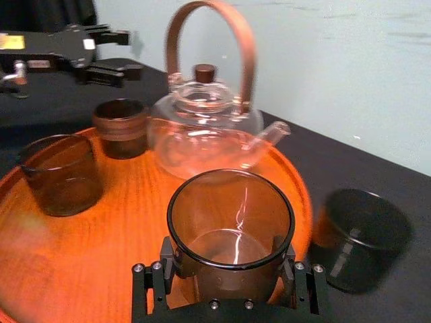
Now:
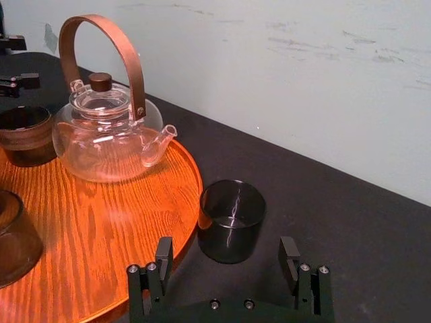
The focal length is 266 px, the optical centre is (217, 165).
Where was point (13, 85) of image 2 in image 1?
[119, 74]
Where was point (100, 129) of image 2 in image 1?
[198, 122]
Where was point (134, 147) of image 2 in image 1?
[232, 145]
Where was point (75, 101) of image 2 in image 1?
[176, 91]
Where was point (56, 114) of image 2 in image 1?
[154, 105]
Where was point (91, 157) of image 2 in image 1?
[186, 151]
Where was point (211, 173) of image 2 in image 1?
[311, 184]
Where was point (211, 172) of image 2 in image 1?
[311, 182]
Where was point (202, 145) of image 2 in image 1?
[294, 152]
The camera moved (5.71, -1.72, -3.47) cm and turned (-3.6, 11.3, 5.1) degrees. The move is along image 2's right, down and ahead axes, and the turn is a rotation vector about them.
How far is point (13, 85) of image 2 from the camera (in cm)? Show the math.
In image 1: (119, 74)
Lens distortion: small
With the camera's turn undone = (119, 74) rotated by (3.6, -11.3, -5.1) degrees = (40, 57)
Shift in y = 57 − 85 = -28 px
Pixels from centre = 57 − 165 = -108 px
Depth = (focal length × move down − pixels from centre × move ahead) / shift = (266 × (-1.72) − (-108) × (-3.47)) / (-28) = (-457.52 − 374.76) / (-28) = -832.28 / (-28) = 29.7 cm
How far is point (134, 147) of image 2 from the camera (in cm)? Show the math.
In image 1: (232, 145)
Lens distortion: small
With the camera's turn undone = (232, 145) rotated by (3.6, -11.3, -5.1) degrees = (177, 129)
Shift in x = 177 − 134 = 43 px
Pixels from centre = 177 − 217 = -40 px
Depth = (focal length × move right − pixels from centre × move ahead) / shift = (266 × 5.71 − (-40) × (-3.47)) / 43 = (1518.86 − 138.8) / 43 = 1380.06 / 43 = 32.1 cm
